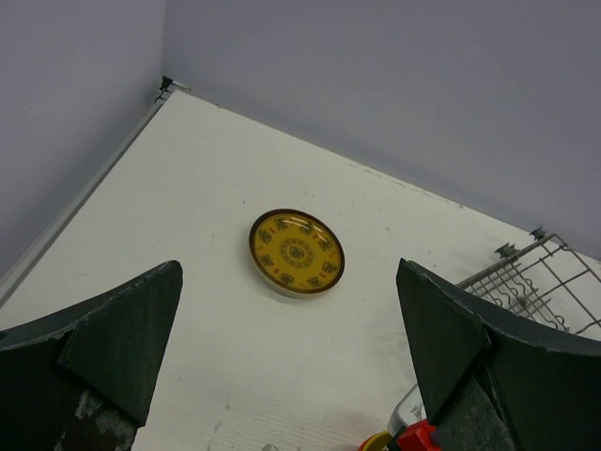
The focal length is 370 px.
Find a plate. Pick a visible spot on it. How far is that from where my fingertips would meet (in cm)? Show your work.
Where the fingertips would meet: pixel (286, 289), depth ~ 14.8 cm
Plate: pixel (297, 254), depth ~ 55.2 cm
Forward = object depth - fingertip depth = 55.2 - 14.8 = 40.4 cm
Right of the fingertips ~ -0.6 cm
Down from the fingertips ~ 1.4 cm
Distance = sqrt(forward**2 + right**2 + down**2) = sqrt(40.4**2 + (-0.6)**2 + 1.4**2) = 40.4 cm
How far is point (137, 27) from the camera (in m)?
0.563
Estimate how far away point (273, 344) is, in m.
0.470
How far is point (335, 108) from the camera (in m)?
0.734
